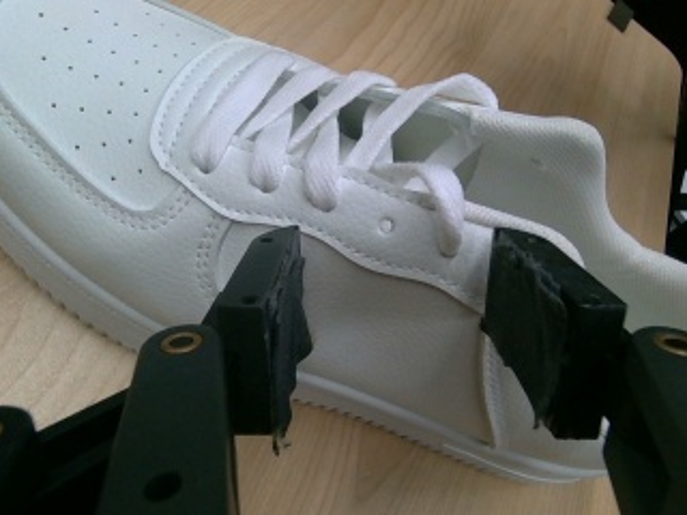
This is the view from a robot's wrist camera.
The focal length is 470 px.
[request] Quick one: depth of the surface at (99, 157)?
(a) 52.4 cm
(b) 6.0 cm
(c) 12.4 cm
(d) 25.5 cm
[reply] c
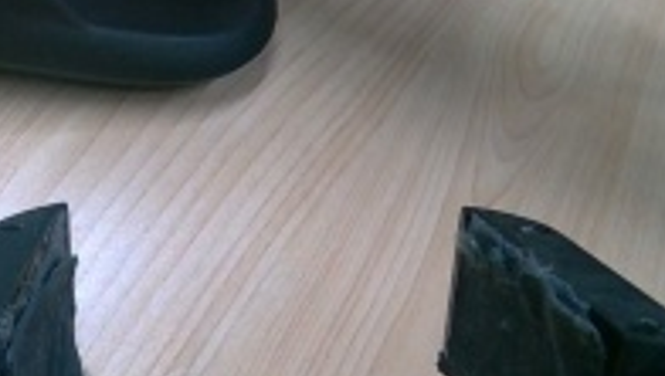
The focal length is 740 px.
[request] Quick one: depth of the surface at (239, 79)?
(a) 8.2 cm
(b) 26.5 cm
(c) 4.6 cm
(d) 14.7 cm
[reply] b
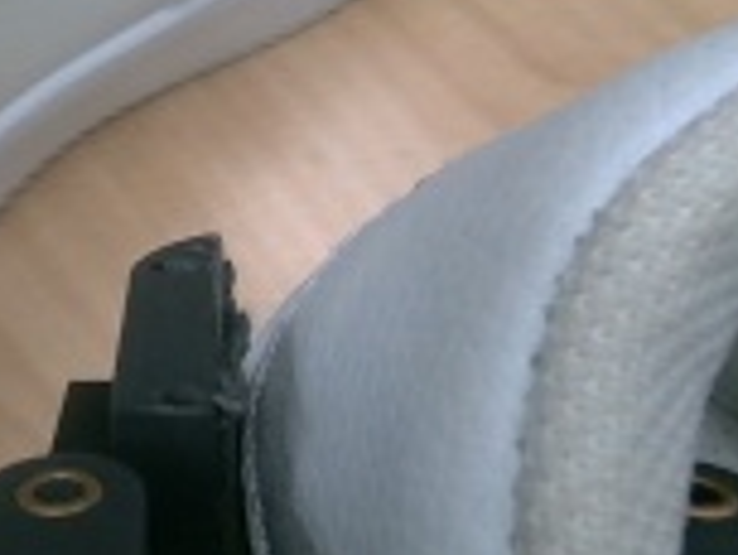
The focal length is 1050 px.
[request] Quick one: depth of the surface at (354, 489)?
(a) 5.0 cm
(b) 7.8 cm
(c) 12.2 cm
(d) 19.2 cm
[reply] b
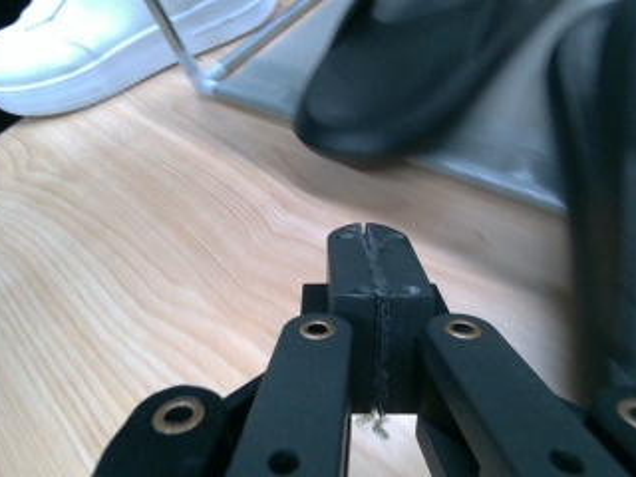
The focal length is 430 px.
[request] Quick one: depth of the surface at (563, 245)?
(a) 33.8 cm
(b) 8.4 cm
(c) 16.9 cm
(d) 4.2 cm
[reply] c
